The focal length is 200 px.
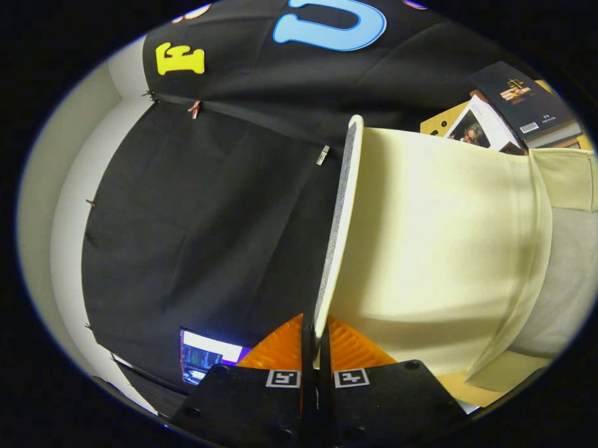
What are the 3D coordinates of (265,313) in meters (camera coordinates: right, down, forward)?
(-0.144, 0.408, 0.741)

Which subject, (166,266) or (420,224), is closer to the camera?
(420,224)

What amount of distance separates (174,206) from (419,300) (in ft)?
2.846

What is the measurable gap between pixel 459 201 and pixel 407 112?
647 millimetres

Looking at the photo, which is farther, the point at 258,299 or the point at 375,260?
the point at 258,299

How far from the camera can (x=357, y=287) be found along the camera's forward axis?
13.6 centimetres

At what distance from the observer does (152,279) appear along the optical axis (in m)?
0.668

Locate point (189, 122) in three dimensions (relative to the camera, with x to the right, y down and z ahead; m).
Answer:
(-0.554, -0.576, 0.779)

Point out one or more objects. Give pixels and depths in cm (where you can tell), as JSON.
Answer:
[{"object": "storage box lid", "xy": [430, 242], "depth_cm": 13.1}, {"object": "folded cream hinge strip", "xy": [526, 274]}, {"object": "lit screen", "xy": [206, 356], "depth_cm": 54.9}]

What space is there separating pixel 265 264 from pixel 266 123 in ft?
2.308

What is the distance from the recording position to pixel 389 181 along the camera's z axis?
136 millimetres

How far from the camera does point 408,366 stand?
54 millimetres

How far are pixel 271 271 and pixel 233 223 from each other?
25.8 cm

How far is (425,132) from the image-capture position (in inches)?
21.36

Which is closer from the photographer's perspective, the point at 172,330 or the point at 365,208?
the point at 365,208

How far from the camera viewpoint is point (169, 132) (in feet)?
2.474

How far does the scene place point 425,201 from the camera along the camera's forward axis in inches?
5.20

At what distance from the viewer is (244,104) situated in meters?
0.760
